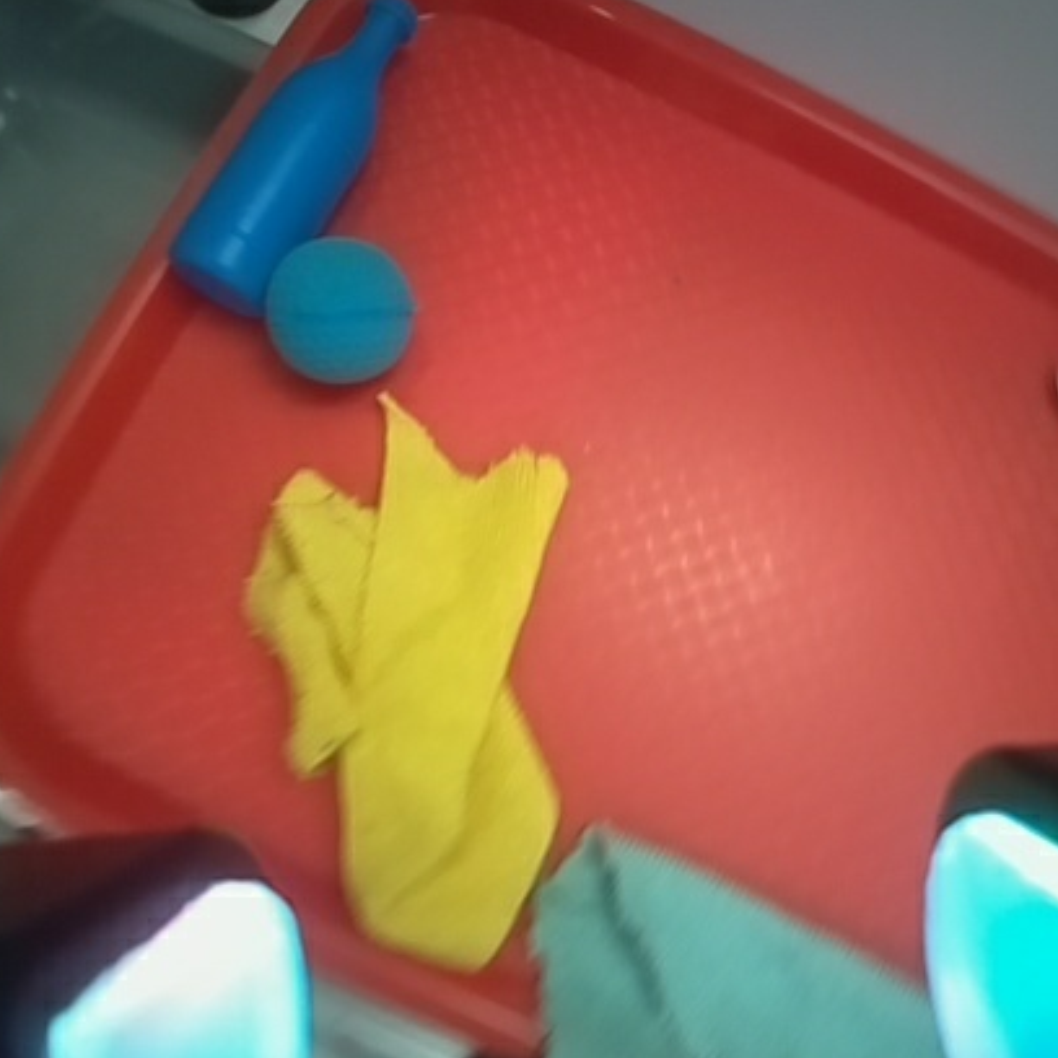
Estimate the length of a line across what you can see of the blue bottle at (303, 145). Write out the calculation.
True size ≈ 3.2 cm
Edges: (257, 114), (352, 178)
Size in pixels = √((352 - 257)² + (178 - 114)²) = 115 px
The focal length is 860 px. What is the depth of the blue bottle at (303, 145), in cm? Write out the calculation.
Depth = focal length × true size / size in pixels = 860 × 3.2 / 115 = 23.9 cm
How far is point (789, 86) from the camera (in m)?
0.271
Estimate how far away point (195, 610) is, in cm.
24.0
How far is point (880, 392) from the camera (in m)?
0.273
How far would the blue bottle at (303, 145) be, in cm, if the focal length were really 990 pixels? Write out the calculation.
Depth = focal length × true size / size in pixels = 990 × 3.2 / 115 = 27.5 cm
